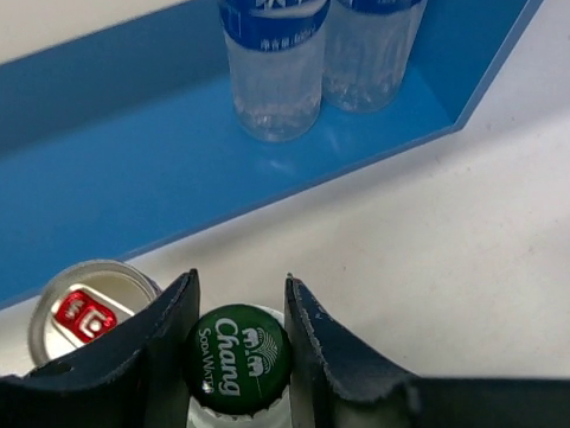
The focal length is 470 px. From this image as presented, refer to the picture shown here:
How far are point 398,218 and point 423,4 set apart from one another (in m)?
0.136

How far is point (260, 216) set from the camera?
0.330 metres

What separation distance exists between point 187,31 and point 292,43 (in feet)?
0.558

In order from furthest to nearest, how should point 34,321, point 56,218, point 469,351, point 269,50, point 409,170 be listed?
1. point 409,170
2. point 56,218
3. point 469,351
4. point 269,50
5. point 34,321

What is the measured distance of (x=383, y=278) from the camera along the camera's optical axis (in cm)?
31.3

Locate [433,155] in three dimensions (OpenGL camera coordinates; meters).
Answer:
(0.109, 0.043, -0.350)

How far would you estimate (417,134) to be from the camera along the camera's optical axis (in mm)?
344

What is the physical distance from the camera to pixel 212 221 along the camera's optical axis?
0.322 meters

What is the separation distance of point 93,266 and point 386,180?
22.6 centimetres

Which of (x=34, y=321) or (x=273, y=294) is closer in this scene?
(x=34, y=321)

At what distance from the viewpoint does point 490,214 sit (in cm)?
33.2

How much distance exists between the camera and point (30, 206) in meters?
0.322

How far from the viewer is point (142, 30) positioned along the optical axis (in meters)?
0.386

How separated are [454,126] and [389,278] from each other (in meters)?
0.125

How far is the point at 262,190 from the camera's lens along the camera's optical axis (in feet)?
1.076

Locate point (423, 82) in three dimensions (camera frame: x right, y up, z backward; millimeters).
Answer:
(105, 99, -360)

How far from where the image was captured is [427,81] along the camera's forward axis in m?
0.356

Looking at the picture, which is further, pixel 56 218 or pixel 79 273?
pixel 56 218

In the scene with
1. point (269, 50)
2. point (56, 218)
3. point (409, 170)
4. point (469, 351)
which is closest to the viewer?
point (269, 50)

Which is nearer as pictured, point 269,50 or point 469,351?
point 269,50

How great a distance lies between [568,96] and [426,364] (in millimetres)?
240

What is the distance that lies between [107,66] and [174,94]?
64mm

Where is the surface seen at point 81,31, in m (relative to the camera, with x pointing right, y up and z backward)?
(-0.174, 0.156, -0.392)
